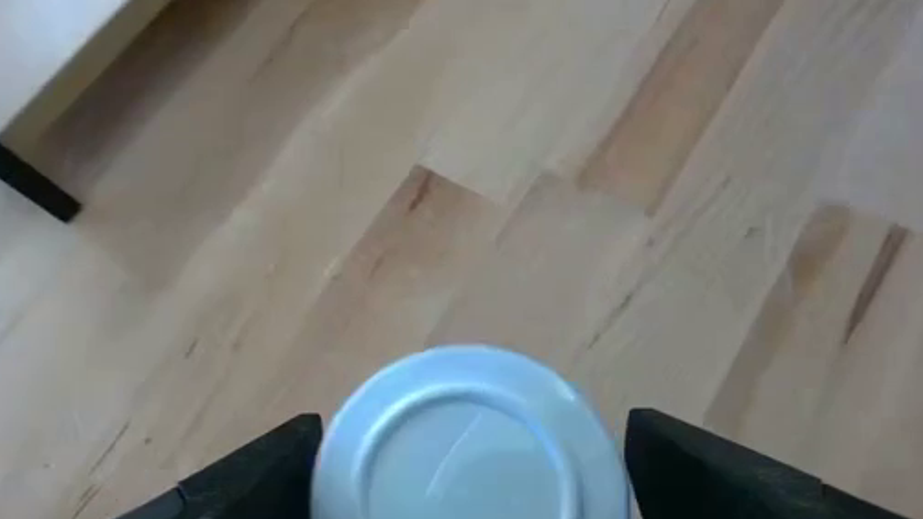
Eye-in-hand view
Prompt: Find the depth of the white lid seen at x=472, y=486. Round it.
Response: 3 inches

